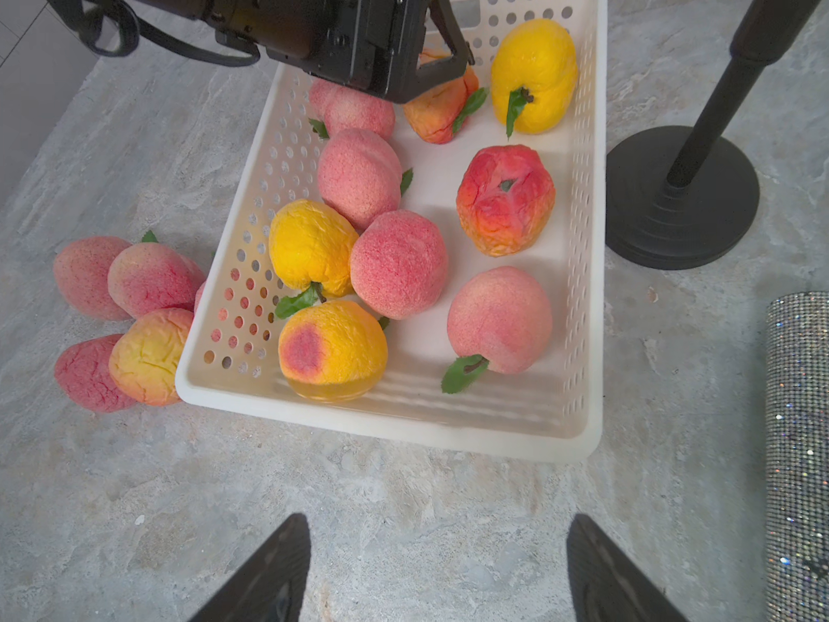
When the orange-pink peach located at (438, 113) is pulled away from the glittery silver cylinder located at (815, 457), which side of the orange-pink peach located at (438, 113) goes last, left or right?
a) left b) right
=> b
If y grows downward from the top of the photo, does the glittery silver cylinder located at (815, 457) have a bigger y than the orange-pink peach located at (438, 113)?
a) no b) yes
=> b
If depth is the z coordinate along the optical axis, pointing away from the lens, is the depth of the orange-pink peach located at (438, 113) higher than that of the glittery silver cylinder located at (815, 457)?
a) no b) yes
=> b
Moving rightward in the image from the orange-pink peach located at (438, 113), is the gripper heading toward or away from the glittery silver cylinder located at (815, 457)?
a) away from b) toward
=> b
